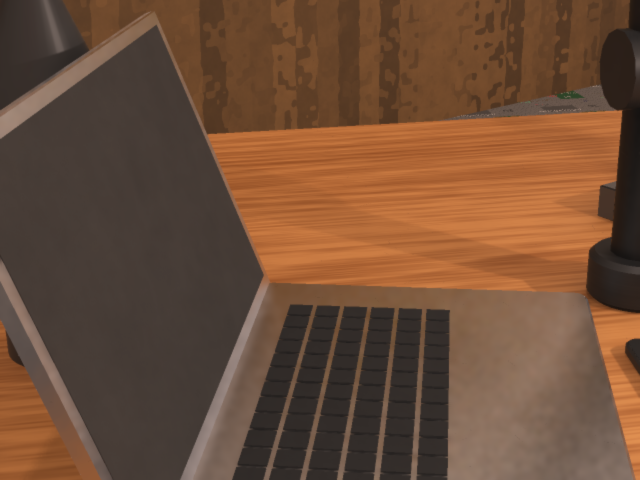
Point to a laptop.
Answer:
[244, 354]

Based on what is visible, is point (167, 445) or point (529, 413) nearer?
point (167, 445)

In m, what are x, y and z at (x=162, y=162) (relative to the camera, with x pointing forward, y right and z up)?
(0.689, -0.096, 0.047)

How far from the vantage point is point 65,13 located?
26.75 inches

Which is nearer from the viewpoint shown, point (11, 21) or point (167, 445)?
point (167, 445)

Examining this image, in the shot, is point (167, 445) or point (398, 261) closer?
point (167, 445)

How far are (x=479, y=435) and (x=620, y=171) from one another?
259 mm

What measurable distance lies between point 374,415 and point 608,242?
280mm

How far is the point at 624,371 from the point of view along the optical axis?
0.718 m

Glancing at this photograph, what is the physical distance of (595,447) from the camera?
611 mm

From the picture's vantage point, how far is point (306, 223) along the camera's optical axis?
98.0 cm

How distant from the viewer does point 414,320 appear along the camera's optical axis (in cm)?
76.2

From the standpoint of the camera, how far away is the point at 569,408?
2.134 ft

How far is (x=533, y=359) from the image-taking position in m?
0.709

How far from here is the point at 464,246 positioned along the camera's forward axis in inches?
36.38

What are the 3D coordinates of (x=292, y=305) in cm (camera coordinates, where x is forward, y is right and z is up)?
(78.7, -1.9, -4.6)

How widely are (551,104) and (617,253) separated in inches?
122.85

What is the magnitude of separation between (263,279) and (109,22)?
7.150 feet
